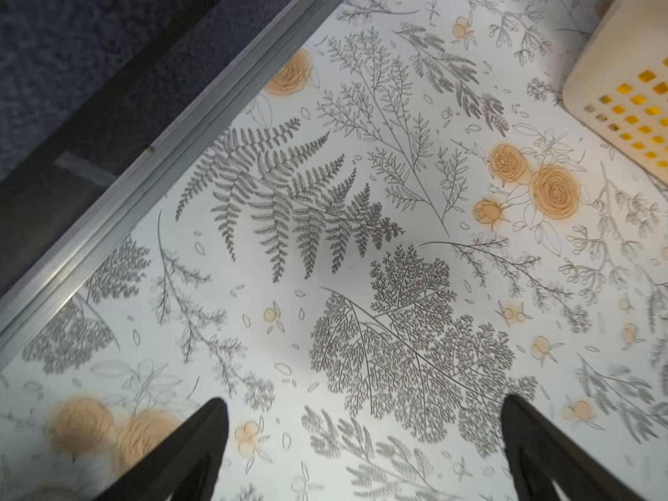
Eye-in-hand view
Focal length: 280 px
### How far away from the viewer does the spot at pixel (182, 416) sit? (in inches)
6.8 in.

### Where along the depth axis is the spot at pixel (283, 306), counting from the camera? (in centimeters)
18.0 cm.

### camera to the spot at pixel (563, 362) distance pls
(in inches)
7.0 in.

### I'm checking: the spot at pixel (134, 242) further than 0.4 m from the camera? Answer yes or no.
No.

